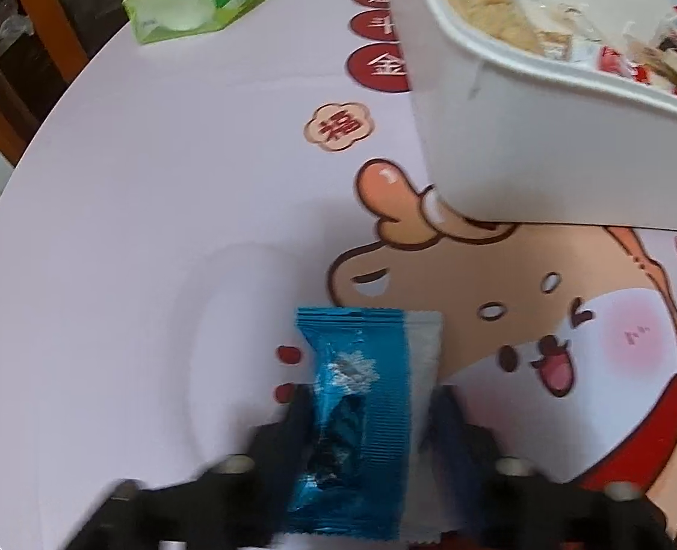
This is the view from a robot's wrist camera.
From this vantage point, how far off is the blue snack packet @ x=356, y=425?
Around 10.4cm

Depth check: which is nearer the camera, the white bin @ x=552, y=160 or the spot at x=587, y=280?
The white bin @ x=552, y=160

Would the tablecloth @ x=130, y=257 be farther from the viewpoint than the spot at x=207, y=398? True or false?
True

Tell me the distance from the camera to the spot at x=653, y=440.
Around 10.1cm

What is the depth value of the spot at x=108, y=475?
Around 11.5cm

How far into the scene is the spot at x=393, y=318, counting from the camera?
Around 11.9cm

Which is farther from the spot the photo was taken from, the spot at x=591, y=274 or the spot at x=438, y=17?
The spot at x=591, y=274

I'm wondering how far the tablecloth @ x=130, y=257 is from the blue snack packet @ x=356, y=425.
Around 13.1cm

